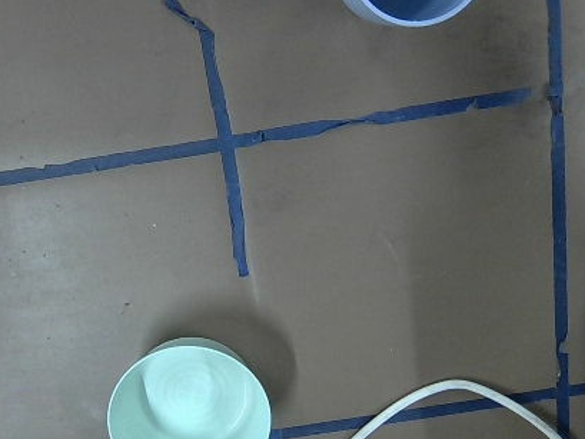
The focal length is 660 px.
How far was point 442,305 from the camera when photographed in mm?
515

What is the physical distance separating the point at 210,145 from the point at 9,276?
0.593 feet

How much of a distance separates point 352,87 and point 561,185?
0.17 metres

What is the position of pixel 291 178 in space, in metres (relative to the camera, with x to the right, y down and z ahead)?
(-0.001, -0.030, 0.482)

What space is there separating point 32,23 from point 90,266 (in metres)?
0.17

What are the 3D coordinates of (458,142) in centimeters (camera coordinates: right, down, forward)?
(11.9, -5.5, 48.6)

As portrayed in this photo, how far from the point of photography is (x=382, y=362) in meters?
0.52

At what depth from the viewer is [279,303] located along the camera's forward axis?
1.650 feet

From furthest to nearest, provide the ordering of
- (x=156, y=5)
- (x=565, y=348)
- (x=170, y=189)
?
(x=565, y=348) > (x=170, y=189) > (x=156, y=5)

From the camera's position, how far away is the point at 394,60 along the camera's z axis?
469mm

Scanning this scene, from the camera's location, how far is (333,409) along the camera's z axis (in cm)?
52.7

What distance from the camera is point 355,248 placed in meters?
0.50

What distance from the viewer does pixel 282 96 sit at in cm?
46.8

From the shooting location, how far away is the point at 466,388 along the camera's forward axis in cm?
53.0

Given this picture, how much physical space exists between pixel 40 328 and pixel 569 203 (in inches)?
16.05

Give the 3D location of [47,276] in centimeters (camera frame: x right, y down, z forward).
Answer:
(-18.3, 4.3, 48.2)

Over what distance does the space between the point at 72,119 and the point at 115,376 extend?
20.0 centimetres

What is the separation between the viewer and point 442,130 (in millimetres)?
483

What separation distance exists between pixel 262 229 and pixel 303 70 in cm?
11.7

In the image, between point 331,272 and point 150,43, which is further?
point 331,272

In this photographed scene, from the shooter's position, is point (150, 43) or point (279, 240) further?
point (279, 240)

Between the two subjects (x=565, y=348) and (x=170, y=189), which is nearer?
(x=170, y=189)

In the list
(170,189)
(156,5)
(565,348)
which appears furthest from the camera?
(565,348)
